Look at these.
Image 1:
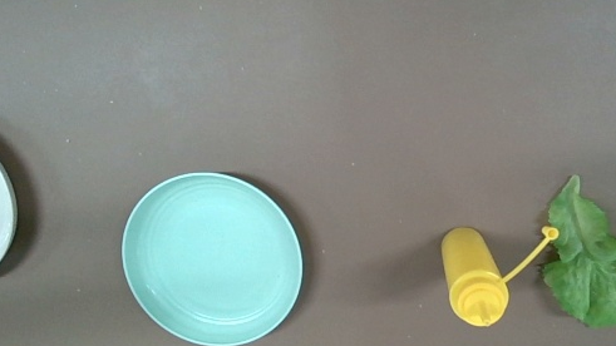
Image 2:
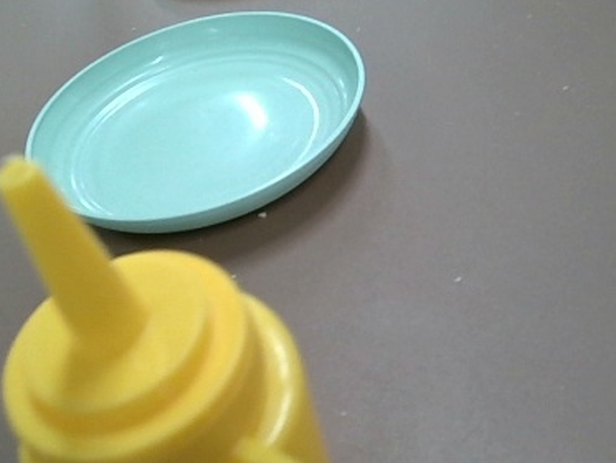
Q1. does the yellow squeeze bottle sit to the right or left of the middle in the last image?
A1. Left.

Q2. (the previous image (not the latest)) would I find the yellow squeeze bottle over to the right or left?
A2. Right.

